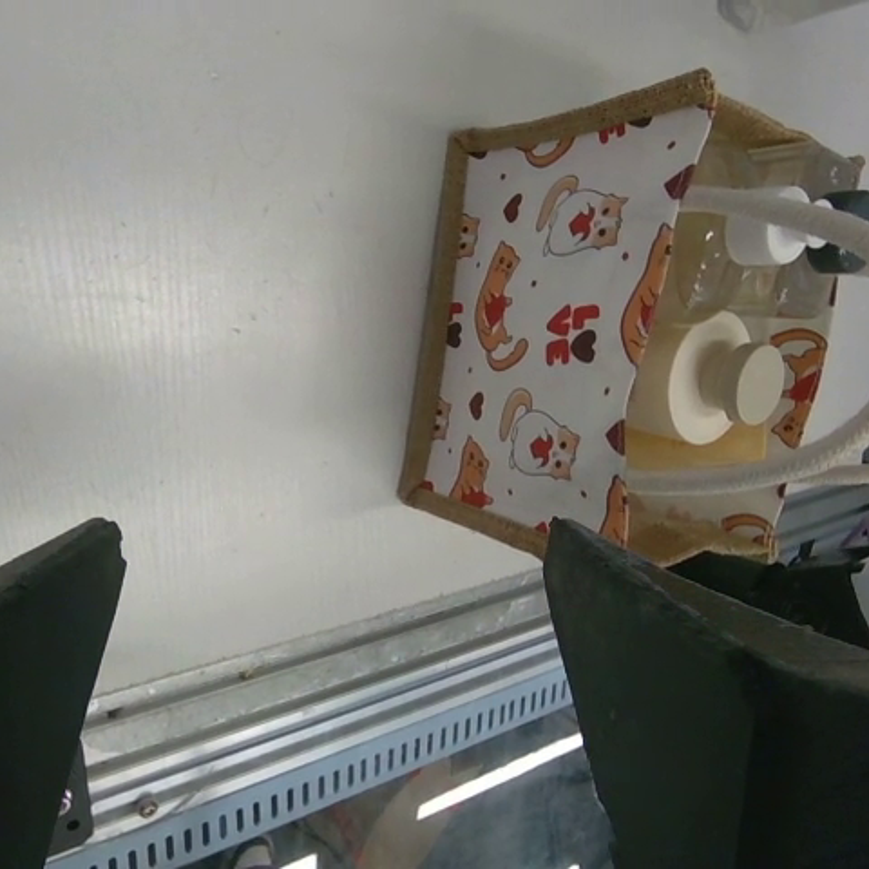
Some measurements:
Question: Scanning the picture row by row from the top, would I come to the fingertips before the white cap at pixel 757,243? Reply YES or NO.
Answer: NO

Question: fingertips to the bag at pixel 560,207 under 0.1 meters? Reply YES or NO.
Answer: NO

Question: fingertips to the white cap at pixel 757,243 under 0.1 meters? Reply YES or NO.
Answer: NO

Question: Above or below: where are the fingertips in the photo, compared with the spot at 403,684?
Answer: above

